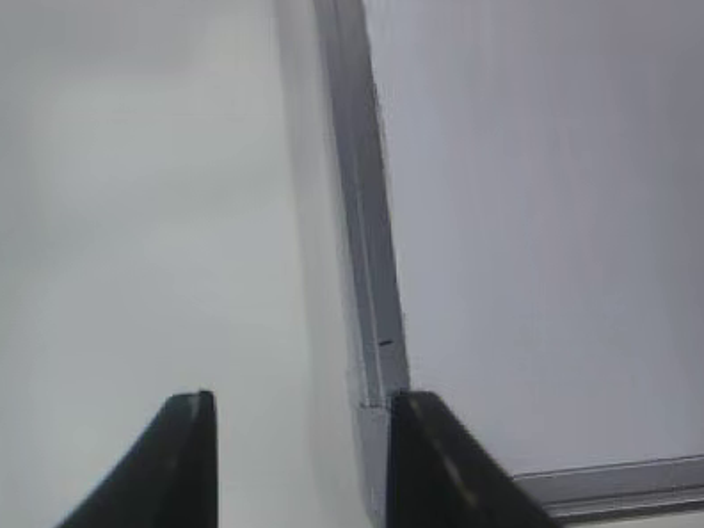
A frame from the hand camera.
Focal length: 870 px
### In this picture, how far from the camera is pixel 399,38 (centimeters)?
35.0 cm.

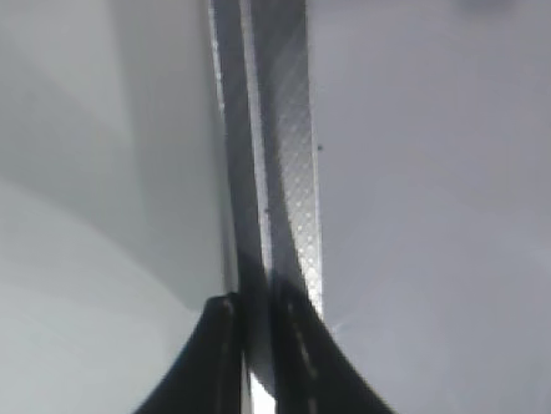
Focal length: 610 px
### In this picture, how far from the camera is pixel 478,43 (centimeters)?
11.4 cm.

